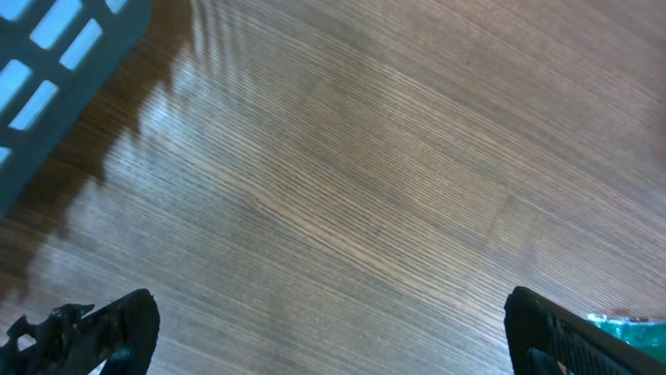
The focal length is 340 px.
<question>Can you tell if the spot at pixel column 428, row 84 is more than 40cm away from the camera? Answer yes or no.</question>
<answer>No</answer>
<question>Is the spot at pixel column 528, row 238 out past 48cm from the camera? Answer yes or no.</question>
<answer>No</answer>
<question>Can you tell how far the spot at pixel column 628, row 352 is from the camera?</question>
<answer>About 6.3cm</answer>
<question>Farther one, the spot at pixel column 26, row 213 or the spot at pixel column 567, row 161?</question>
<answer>The spot at pixel column 567, row 161</answer>
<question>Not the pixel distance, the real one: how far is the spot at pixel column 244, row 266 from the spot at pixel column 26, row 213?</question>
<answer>About 13.0cm</answer>
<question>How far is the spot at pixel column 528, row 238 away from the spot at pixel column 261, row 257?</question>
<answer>About 19.4cm</answer>
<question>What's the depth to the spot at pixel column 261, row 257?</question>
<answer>About 21.7cm</answer>
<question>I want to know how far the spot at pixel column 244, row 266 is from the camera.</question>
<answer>About 21.4cm</answer>
